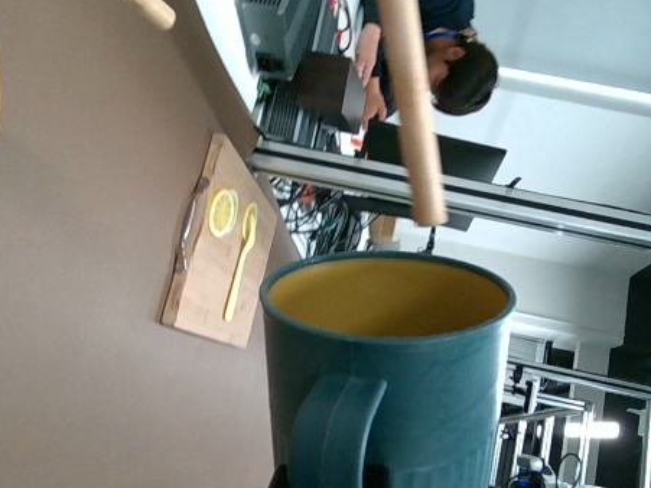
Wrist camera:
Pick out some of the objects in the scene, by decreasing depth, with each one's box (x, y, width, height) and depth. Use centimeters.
- yellow spoon: [224, 202, 34, 120]; 81.3 cm
- yellow lemon slice: [208, 188, 30, 50]; 69.9 cm
- wooden cutting board: [162, 134, 117, 214]; 68.0 cm

